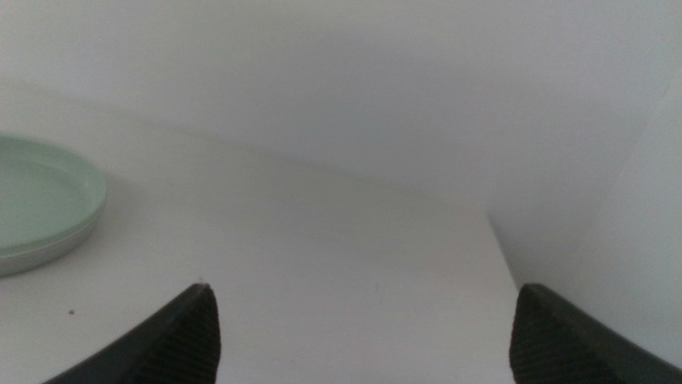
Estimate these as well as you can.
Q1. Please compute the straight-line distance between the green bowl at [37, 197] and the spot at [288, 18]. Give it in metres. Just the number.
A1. 0.327

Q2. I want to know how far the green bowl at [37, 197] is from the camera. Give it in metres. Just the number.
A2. 0.410

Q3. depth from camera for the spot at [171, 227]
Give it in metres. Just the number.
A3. 0.438

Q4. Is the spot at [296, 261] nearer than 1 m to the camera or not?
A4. Yes.

